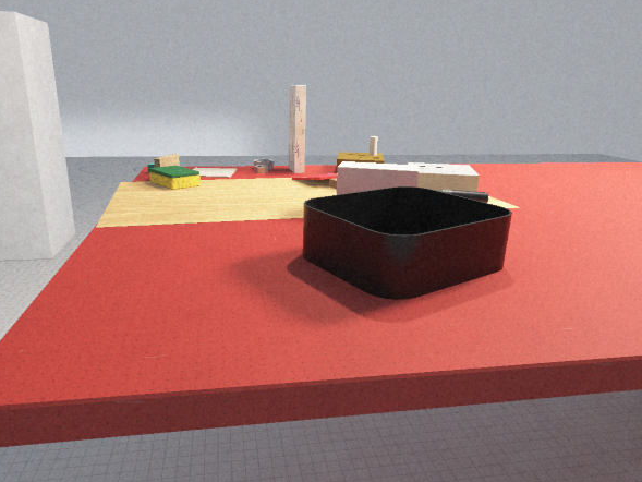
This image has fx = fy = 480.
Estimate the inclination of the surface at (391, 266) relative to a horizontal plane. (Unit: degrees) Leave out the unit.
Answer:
90
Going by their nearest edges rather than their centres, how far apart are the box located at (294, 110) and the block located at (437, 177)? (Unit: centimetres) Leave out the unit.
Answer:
21
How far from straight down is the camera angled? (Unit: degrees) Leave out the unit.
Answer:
72
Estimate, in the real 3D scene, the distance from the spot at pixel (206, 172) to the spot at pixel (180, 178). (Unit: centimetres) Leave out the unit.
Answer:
15
